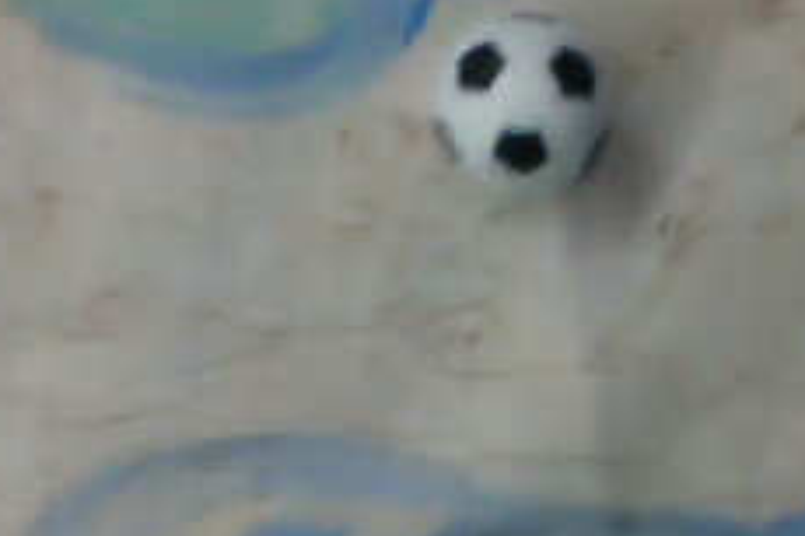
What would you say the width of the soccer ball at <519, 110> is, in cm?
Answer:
The soccer ball at <519, 110> is approximately 3.1 cm in width.
